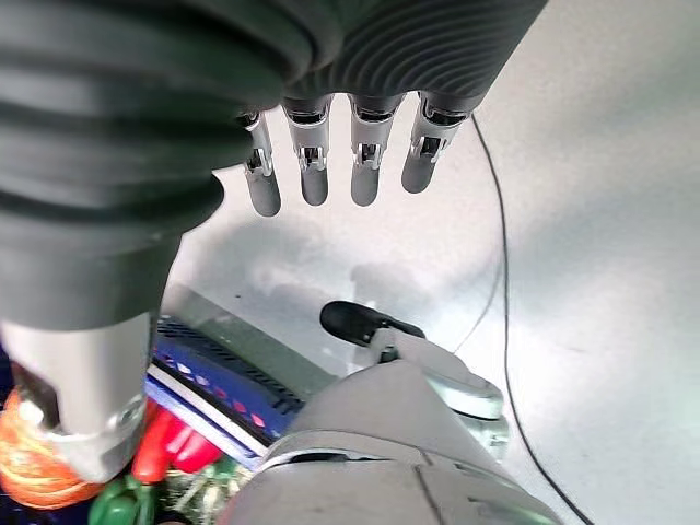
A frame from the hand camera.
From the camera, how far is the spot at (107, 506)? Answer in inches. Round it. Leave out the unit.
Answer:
17
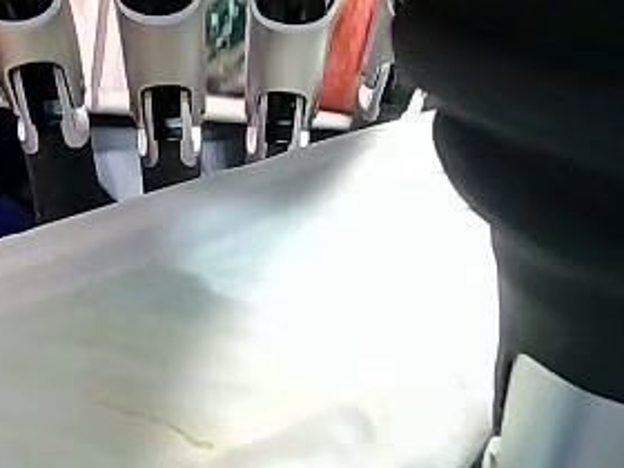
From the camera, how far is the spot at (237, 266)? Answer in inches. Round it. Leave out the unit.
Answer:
4
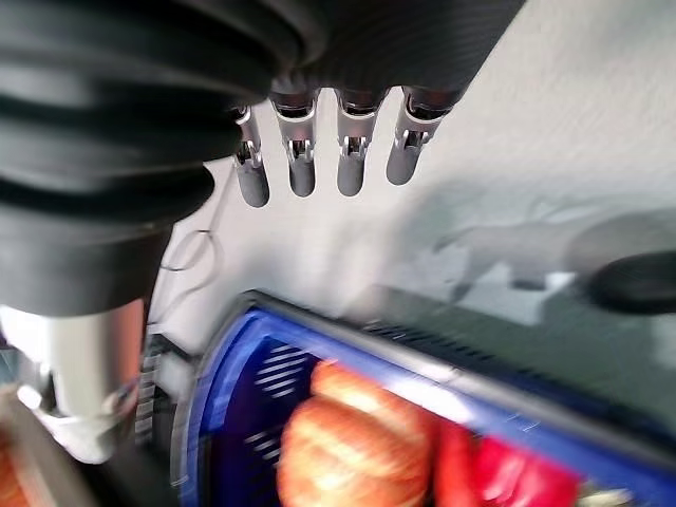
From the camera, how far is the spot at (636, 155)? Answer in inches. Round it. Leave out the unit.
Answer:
18
